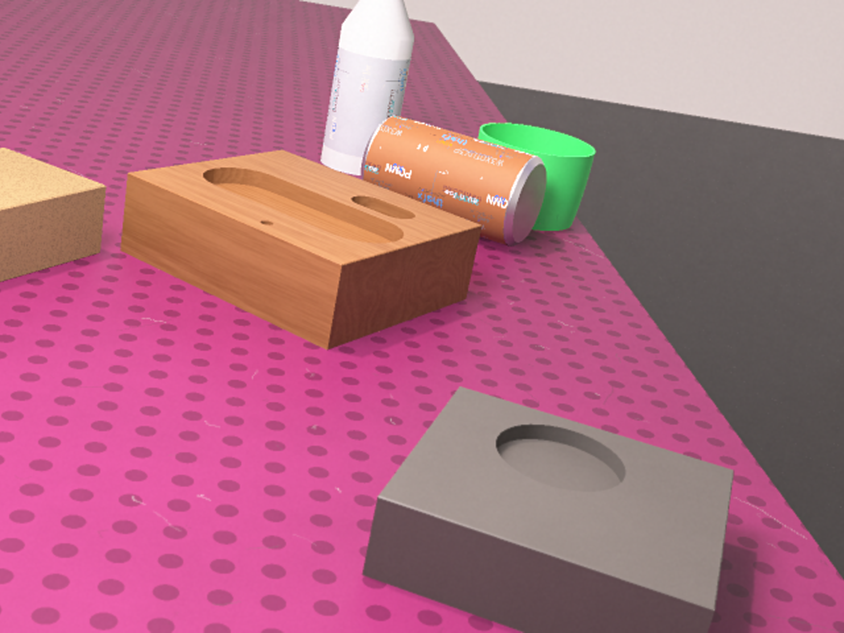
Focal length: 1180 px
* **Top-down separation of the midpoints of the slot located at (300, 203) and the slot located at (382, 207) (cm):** 5.2 cm
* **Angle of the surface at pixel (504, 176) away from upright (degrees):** 39 degrees
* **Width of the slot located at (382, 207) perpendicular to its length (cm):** 2.2 cm
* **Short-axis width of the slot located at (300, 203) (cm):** 5.0 cm
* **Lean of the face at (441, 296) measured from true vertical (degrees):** 0 degrees
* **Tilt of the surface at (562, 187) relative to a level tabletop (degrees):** 87 degrees
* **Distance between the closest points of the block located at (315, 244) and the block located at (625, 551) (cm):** 11.0 cm
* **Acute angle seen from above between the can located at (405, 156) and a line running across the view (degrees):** 26 degrees
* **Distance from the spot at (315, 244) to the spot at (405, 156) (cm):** 23.1 cm
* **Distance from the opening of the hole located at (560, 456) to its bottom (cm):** 0.7 cm
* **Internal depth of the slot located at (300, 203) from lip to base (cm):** 1.0 cm
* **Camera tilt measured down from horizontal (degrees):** 21 degrees
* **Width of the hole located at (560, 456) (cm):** 5.4 cm
